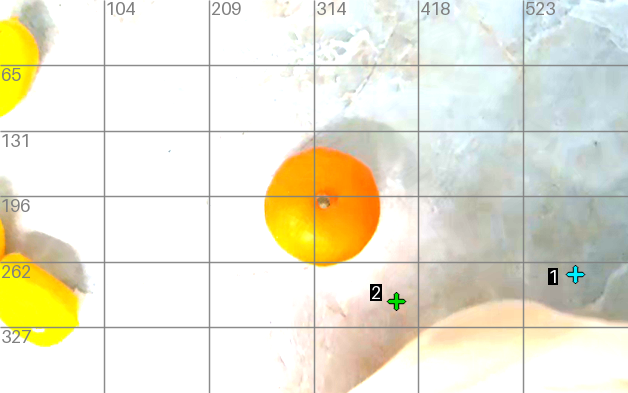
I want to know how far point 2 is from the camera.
It's about 216 millimeters away.
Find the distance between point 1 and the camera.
226 millimeters.
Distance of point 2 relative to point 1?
I'd say 70 millimeters.
